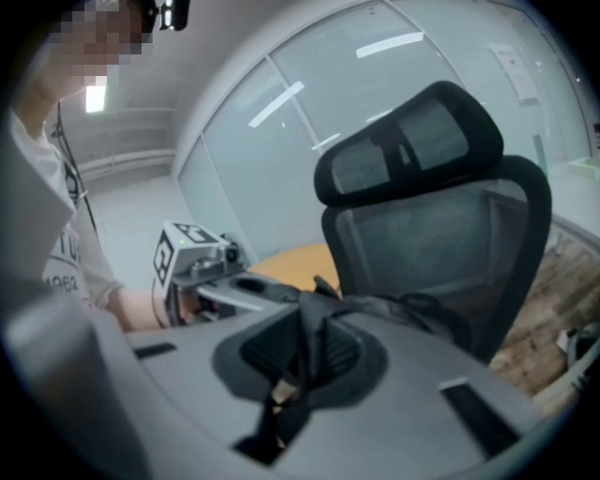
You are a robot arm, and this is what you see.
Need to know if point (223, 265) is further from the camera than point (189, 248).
yes

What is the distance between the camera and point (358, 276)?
approximately 0.390 meters

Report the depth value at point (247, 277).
approximately 0.171 meters

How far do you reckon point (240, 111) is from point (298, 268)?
approximately 1.365 meters

